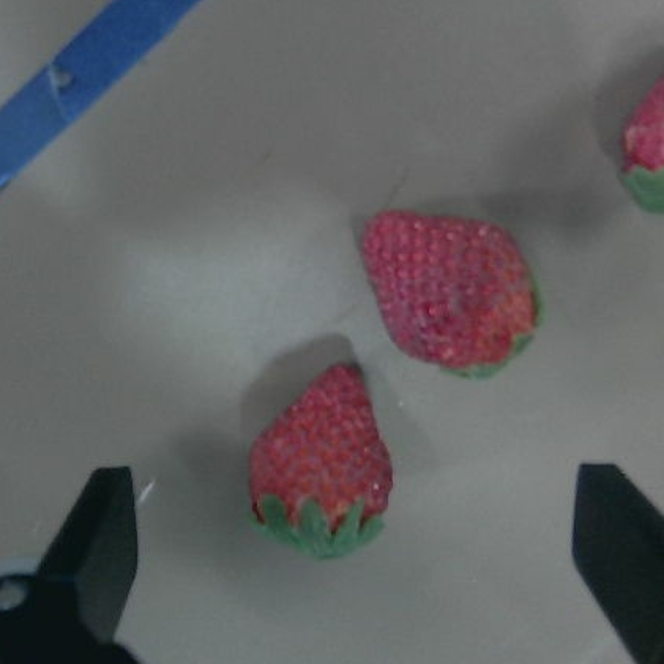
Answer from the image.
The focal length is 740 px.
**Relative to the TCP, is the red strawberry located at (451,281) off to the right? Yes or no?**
yes

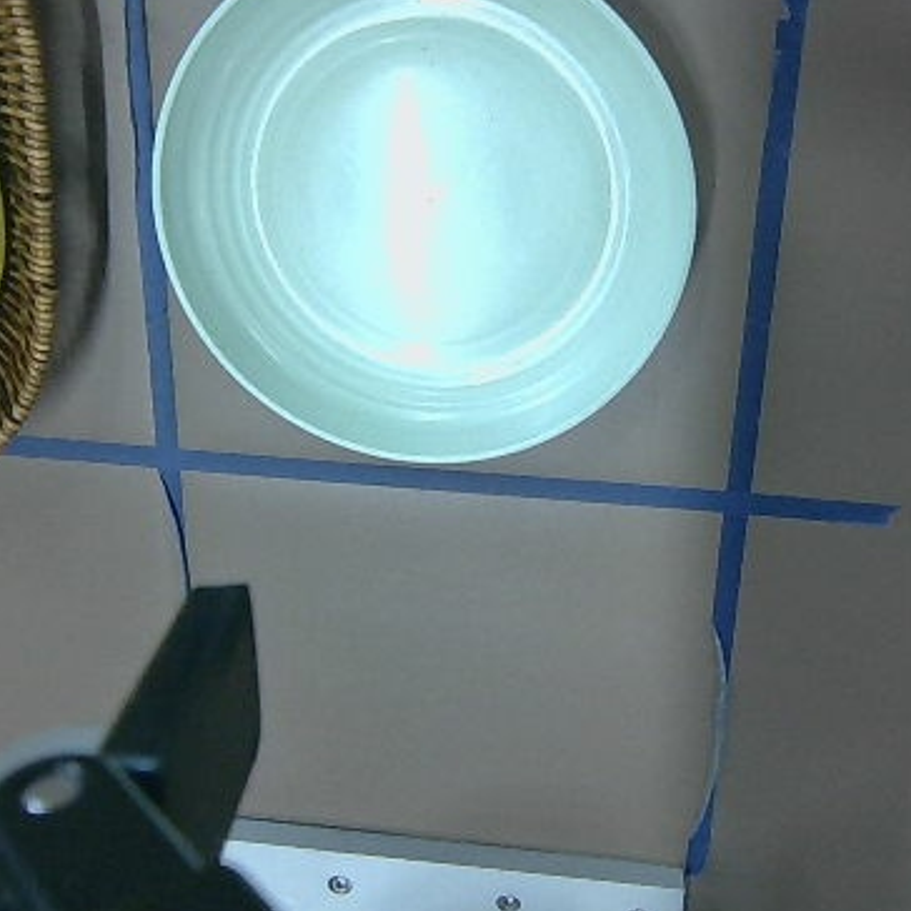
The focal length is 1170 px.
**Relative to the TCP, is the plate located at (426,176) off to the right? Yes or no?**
no

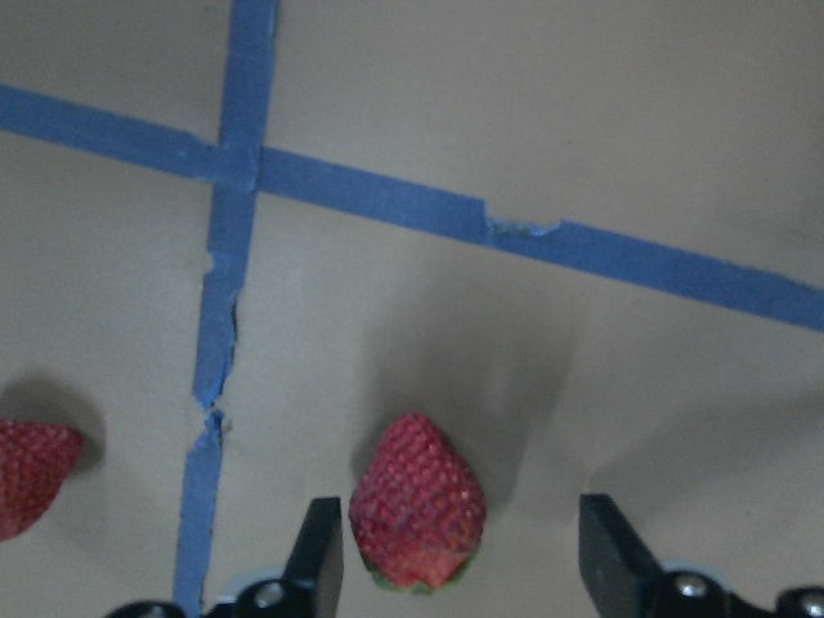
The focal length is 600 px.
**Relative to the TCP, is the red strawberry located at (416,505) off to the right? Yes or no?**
no

